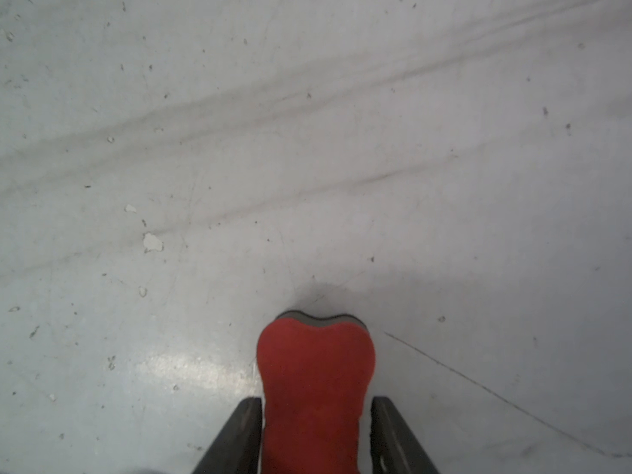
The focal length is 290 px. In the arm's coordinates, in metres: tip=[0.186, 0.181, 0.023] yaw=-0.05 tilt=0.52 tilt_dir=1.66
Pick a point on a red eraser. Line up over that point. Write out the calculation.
Red eraser: pixel (315, 369)
Spot straight below the gripper: (317, 413)
Offset right in the picture ≈ 0.000 m
Offset up in the picture ≈ 0.017 m
Picture right, in the arm's axes = (cos(yaw), sin(yaw)) = (cos(-0.05), sin(-0.05)) = (0.999, -0.050)
Picture up, in the arm's axes = (-sin(yaw), cos(yaw)) = (0.050, 0.999)
Move = offset right × picture right + offset up × picture up = 0.000 × (0.999, -0.050) + 0.017 × (0.050, 0.999) = (0.001, 0.017) m
New position = tip + move = (0.186, 0.181) + (0.001, 0.017) = (0.187, 0.198) m
Length of the move = √(0.001² + 0.017²) = 0.017 m
Lined up to begin with (within 0.02 m)? 0.017 < 0.02, so yes
